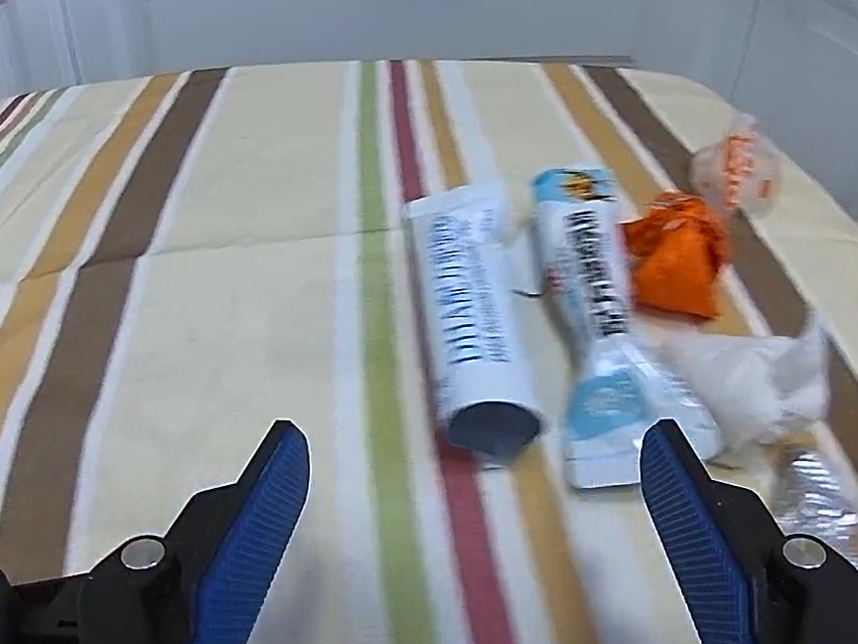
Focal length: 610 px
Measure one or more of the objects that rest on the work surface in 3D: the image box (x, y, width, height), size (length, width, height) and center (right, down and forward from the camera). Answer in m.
- blue white plastic wrapper: [403, 185, 139, 280]; [0.123, 0.038, 0.032]; [0.011, -0.008, 0.210] m

